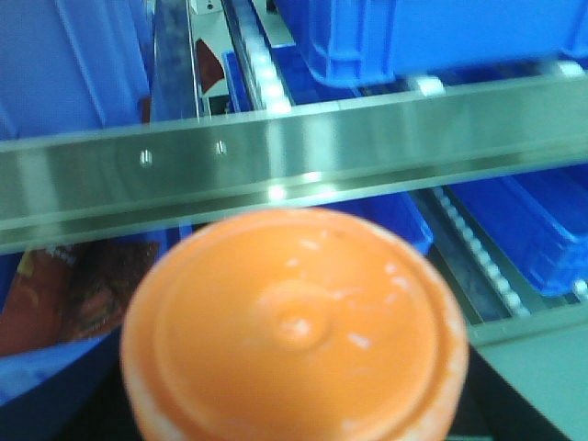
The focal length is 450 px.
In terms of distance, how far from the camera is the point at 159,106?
0.37 meters

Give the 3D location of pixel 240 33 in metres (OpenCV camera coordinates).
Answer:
(-0.047, -0.192, 0.527)

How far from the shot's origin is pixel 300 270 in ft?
0.29

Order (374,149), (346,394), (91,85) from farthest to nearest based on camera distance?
(374,149) → (91,85) → (346,394)

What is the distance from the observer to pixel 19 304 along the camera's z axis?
79.5 centimetres

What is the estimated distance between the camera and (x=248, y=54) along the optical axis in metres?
0.49

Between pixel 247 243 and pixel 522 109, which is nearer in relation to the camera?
pixel 247 243

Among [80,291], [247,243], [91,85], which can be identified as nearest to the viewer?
[247,243]

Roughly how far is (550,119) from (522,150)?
0.117 feet

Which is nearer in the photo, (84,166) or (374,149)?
(84,166)

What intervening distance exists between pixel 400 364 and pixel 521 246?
35.26 inches

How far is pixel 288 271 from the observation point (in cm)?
8.9

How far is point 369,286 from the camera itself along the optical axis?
0.285 feet

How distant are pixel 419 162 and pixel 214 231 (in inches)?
14.11

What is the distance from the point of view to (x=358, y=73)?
42.4cm

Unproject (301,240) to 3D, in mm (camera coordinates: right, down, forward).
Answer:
(4, 8, 93)

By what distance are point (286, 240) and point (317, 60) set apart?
37.2 cm

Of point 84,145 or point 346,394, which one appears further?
point 84,145

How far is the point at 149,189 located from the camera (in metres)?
0.37

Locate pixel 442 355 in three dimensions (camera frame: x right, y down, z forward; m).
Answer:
(0.028, 0.027, 0.079)

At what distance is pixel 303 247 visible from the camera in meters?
0.09

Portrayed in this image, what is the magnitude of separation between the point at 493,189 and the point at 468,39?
52.6 centimetres

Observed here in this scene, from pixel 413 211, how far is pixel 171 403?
0.86 m
